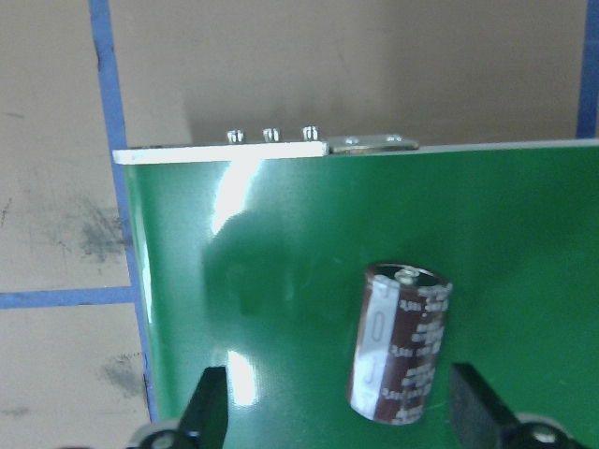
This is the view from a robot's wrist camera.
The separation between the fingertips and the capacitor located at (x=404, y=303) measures 39 millimeters.
